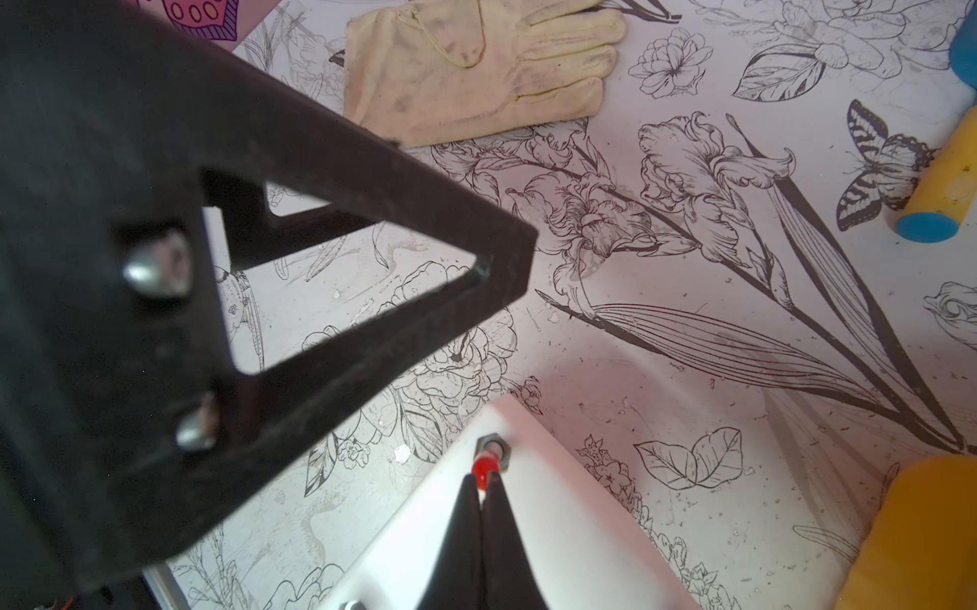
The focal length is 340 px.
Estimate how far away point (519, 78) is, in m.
0.285
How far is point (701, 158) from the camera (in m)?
0.261
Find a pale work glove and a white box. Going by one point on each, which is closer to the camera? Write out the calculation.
Pale work glove: pixel (476, 69), depth: about 29.9 cm
White box: pixel (571, 527), depth: about 12.7 cm
Compare the depths: 12.7 < 29.9
Closer: white box
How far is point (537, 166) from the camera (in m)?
0.279
